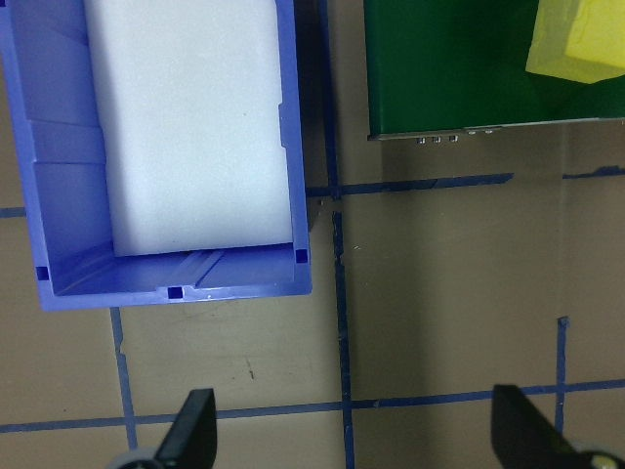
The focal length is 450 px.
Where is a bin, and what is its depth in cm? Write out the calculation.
Position in the image: (294, 147)
Endpoints: (18, 156), (301, 138)
Apparent span = sqrt((301 - 18)^2 + (156 - 138)^2) = 284 px
True span ≈ 20.0 cm
Distance = focal length * true span / apparent span = 450 * 20.0 / 284 = 31.7 cm
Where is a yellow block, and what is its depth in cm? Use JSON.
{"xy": [581, 44], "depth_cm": 33.0}
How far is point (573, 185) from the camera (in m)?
0.461
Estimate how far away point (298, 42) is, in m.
0.436
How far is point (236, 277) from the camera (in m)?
0.358
